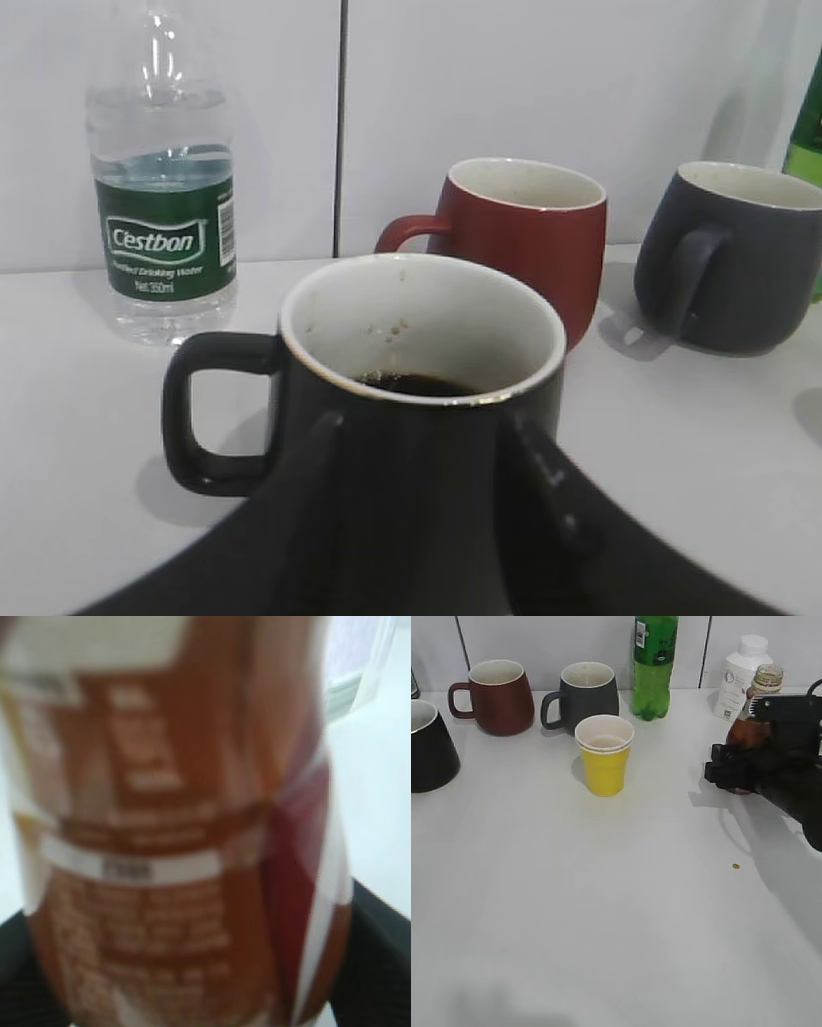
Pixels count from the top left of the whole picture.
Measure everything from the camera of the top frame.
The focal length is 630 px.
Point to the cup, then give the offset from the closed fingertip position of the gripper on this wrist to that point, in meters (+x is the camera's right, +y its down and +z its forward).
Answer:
[424, 444], offset (0.000, 0.001, 0.025)

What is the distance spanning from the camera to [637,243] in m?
0.491

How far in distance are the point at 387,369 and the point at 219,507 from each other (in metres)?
0.075

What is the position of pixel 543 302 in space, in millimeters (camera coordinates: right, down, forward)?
(39, 5, 186)

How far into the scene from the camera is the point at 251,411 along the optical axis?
267mm

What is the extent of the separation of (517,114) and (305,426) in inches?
11.97

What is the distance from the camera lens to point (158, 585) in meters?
0.066

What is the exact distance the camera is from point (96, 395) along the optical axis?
26.7 cm

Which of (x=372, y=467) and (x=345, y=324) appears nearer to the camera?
(x=372, y=467)

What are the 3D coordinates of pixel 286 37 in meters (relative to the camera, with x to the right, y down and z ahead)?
(-0.066, -0.133, 0.339)

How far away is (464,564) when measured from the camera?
0.535ft

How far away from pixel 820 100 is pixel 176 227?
37.2 centimetres

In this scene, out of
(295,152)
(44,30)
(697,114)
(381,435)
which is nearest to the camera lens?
(381,435)

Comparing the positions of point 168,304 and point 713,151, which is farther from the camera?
point 713,151

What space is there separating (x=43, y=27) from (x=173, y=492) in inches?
9.12

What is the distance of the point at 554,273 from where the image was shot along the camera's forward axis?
285mm

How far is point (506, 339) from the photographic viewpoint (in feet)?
0.637

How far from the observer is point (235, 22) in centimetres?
32.8
